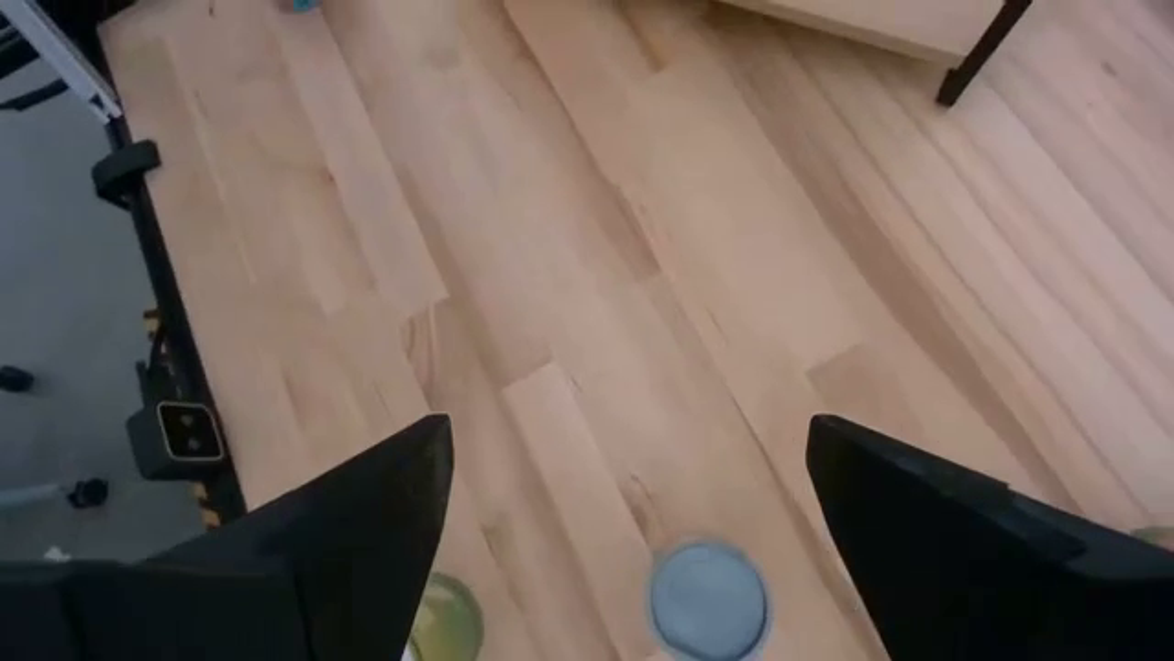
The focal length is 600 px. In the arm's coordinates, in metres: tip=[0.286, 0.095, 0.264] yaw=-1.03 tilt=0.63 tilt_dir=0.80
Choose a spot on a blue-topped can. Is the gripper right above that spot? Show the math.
Blue-topped can: pixel (708, 593)
Going straight down, the gripper lands at: (682, 471)
Offset right in the image ~ 0.014 m
Offset up in the image ~ -0.063 m
Image right, in the arm's axes = (cos(yaw), sin(yaw)) = (cos(-1.03), sin(-1.03)) = (0.515, -0.857)
Image up, in the arm's axes = (-sin(yaw), cos(yaw)) = (0.857, 0.515)
Move = offset right * image right + offset up * image up = 0.014 * (0.515, -0.857) + (-0.063) * (0.857, 0.515) = (-0.047, -0.044) m
Goal = tip + move = (0.286, 0.095) + (-0.047, -0.044) = (0.239, 0.051) m
Distance to move = sqrt((-0.047)**2 + (-0.044)**2) = 0.064 m
Lined up (within 0.02 m)? 0.064 >= 0.02, so no
